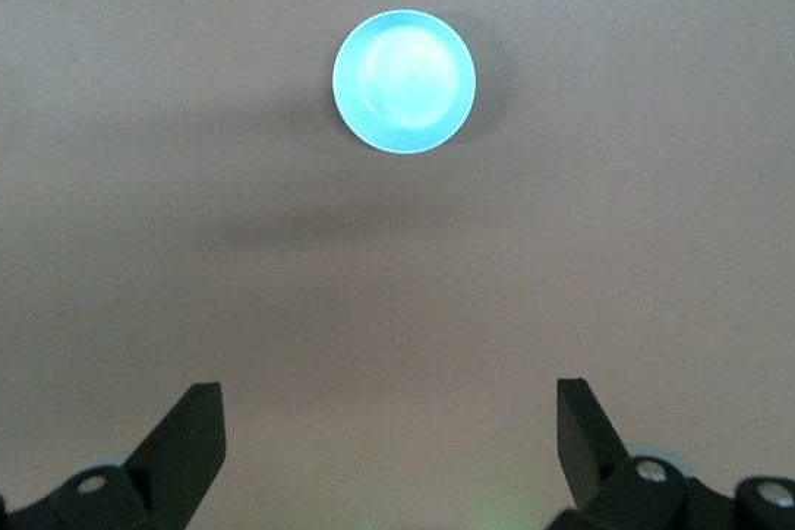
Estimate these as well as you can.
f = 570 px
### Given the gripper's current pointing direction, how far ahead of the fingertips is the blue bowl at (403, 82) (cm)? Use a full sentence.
For the fingertips to be even with the blue bowl at (403, 82), the arm must advance 36.7 centimetres.

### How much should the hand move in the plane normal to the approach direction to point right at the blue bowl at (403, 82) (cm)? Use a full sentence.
The in-plane displacement from the gripper axis to the blue bowl at (403, 82) amounts to 0.8 centimetres to the left and 11.0 centimetres up.

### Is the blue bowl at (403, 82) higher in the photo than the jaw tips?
Yes.

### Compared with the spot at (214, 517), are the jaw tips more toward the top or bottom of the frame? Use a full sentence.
The jaw tips are closer to the top edge than the spot at (214, 517).

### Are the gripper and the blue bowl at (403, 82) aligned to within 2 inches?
No.

